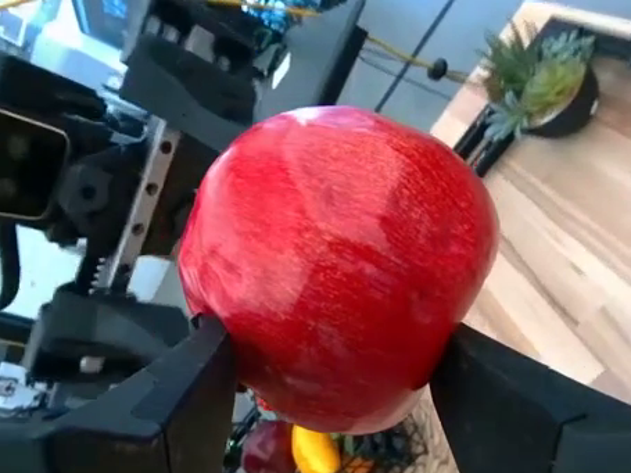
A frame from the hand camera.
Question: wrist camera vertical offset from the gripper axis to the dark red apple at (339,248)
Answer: up 1 inch

